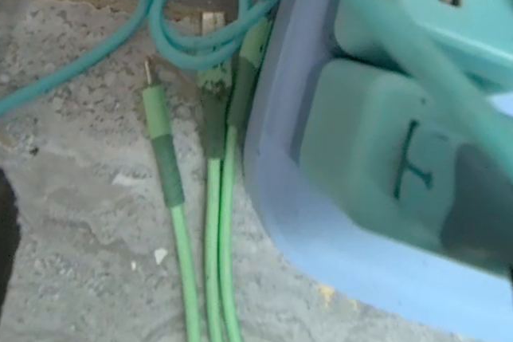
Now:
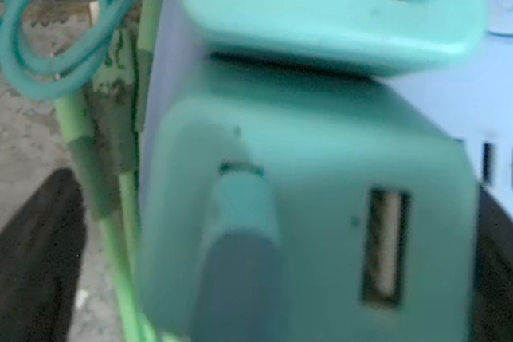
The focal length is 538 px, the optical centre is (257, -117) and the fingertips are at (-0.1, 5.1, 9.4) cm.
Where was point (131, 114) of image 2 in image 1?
[225, 111]
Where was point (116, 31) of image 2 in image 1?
[249, 29]
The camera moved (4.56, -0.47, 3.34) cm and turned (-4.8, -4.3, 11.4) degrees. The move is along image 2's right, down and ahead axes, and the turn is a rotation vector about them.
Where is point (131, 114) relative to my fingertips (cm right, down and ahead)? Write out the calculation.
Same point in image 1: (225, 111)
Lens distortion: small
Corrected for the turn = (225, 111) rotated by (4.8, 4.3, -11.4) degrees = (305, 58)
Parallax in x = 305 - 131 = 174 px
Pixels from centre = 305 - 257 = 48 px
Depth = (focal length × move right - pixels from centre × move ahead) / parallax = (538 × 4.56 - 48 × 3.34) / 174 = (2453.28 - 160.32) / 174 = 2292.96 / 174 = 13.2 cm
Right of the camera ≈ -3.1 cm
Down from the camera ≈ 5.3 cm
From the fingertips = (right, down, depth) - fingertips = (-3.1, 5.3, 13.2) - (-0.1, 5.1, 9.4) = (-3.0, 0.2, 3.8) cm
Between the fingers? no
